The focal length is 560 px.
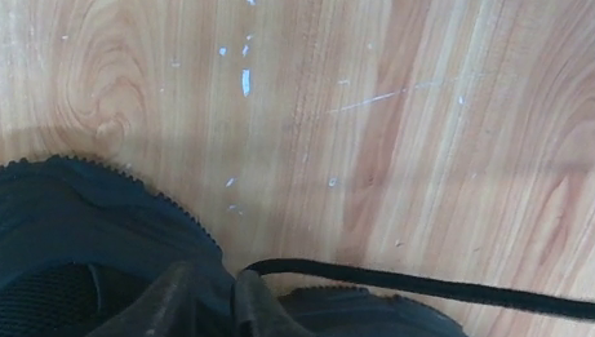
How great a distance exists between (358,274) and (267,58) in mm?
105

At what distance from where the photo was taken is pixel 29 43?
164mm

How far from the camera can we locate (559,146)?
0.794 ft

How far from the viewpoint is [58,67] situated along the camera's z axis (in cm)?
17.0

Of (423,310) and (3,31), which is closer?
(3,31)

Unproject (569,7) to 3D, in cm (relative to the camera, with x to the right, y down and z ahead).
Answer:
(9.6, -5.7, 21.4)

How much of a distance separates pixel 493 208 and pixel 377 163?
62mm

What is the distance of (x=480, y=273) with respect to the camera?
263mm

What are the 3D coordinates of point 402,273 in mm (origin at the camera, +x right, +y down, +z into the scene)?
(46, 47, 250)

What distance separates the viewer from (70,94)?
0.572 ft

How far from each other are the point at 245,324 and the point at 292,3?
0.12 metres

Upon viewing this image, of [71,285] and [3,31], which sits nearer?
[71,285]

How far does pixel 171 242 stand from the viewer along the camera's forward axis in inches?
6.96

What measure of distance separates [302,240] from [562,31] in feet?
0.40

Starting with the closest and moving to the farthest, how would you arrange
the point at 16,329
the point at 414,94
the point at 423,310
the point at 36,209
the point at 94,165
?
1. the point at 16,329
2. the point at 36,209
3. the point at 94,165
4. the point at 414,94
5. the point at 423,310

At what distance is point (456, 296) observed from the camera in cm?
26.4

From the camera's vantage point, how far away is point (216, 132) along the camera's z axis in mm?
195

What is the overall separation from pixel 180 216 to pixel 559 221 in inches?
6.79

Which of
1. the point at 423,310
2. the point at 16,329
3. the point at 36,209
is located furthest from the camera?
the point at 423,310

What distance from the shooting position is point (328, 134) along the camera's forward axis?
0.21m

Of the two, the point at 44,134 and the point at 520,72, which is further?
the point at 520,72

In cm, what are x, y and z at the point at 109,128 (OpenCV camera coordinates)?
(-6.4, -1.4, 18.3)
